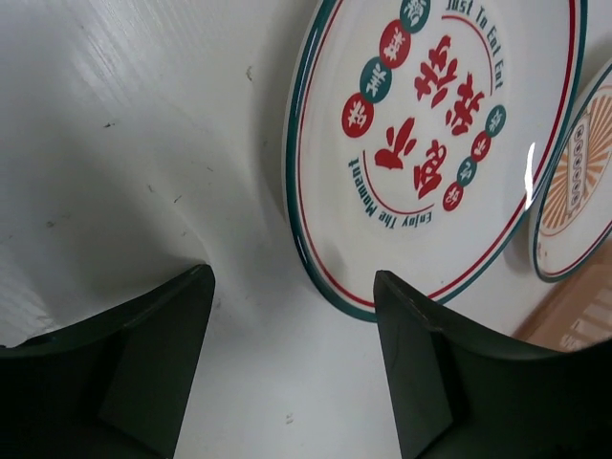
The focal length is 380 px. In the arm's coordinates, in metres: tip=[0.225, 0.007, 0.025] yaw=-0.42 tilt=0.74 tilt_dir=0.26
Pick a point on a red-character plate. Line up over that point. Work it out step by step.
Red-character plate: at (427, 112)
Going straight down, the gripper lands at: (267, 256)
Gap right in the image ≈ 0.089 m
Gap up in the image ≈ 0.054 m
Image right, in the arm's axes = (cos(yaw), sin(yaw)) = (cos(-0.42), sin(-0.42)) = (0.913, -0.408)
Image up, in the arm's axes = (-sin(yaw), cos(yaw)) = (0.408, 0.913)
Move = gap right × image right + gap up × image up = 0.089 × (0.913, -0.408) + 0.054 × (0.408, 0.913) = (0.103, 0.013) m
New position = tip + move = (0.225, 0.007) + (0.103, 0.013) = (0.328, 0.020) m
Length of the move = √(0.103² + 0.013²) = 0.104 m
Lined up before moving (within 0.02 m)? 0.104 ≥ 0.02, so no
